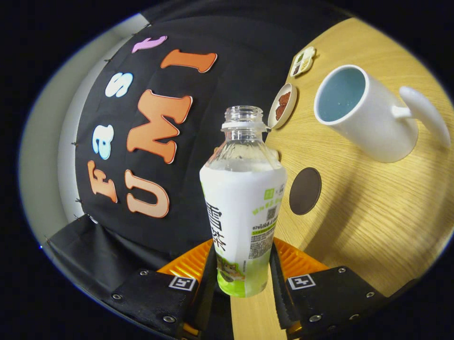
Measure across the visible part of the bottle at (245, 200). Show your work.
Real span ≈ 4.9 cm
Edge pixels: (207, 207), (283, 194)
Span in pixels = √((283 − 207)² + (207 − 194)²) = 77 px
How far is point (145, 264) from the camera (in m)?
0.648
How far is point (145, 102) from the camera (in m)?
0.569
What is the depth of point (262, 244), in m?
0.100
